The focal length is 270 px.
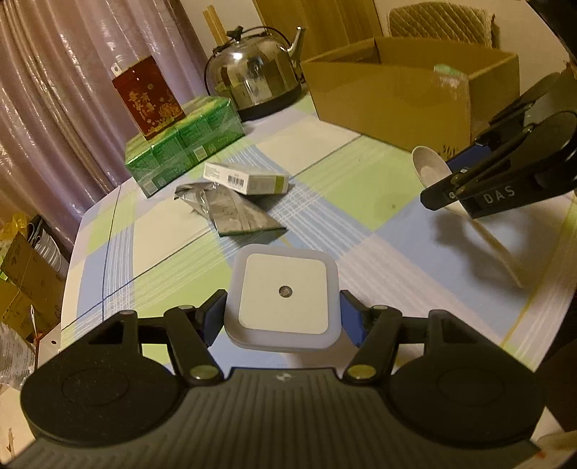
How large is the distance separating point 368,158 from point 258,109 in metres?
0.358

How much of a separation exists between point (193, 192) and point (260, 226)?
0.434 feet

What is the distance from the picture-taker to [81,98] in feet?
3.318

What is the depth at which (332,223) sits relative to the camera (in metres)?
0.303

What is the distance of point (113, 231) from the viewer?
1.612 ft

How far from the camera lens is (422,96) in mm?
257

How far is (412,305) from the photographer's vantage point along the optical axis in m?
0.201

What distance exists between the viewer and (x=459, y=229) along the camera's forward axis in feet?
0.762

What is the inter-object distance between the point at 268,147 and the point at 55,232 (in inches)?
59.81

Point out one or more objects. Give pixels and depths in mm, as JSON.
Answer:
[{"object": "white square night light", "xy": [285, 298], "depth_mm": 137}]

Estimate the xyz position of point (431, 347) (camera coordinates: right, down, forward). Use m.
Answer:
(0.044, 0.035, 0.066)

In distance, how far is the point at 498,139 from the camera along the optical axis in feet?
0.478

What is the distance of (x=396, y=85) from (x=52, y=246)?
5.428 ft

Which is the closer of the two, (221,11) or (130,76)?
(130,76)

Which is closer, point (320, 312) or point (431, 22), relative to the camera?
point (320, 312)

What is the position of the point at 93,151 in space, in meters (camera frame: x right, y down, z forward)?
(-1.039, -0.435, 1.165)

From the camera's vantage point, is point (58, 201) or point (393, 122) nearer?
point (393, 122)

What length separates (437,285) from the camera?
0.204m
